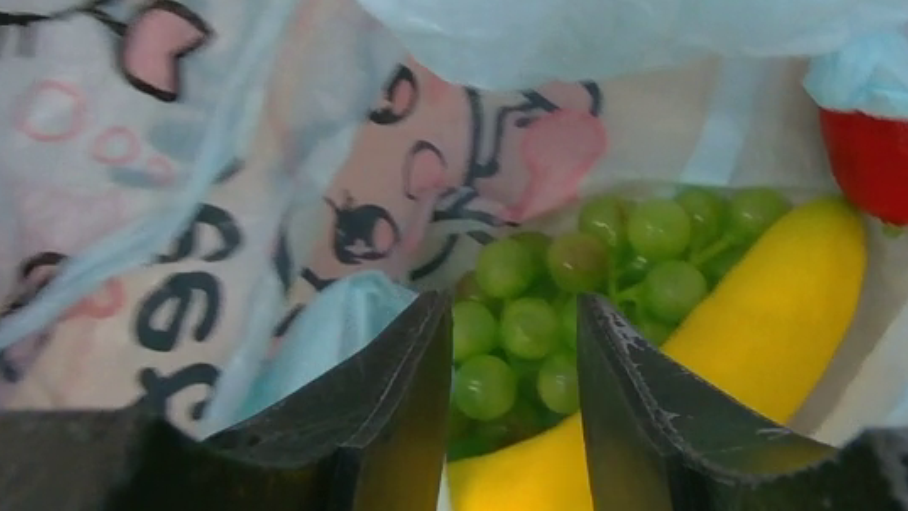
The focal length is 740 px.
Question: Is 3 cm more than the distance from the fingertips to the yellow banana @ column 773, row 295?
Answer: No.

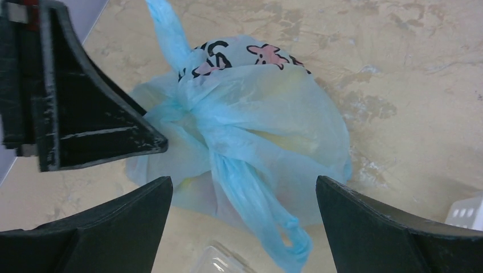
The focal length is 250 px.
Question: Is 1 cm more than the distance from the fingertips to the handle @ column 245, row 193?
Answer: No.

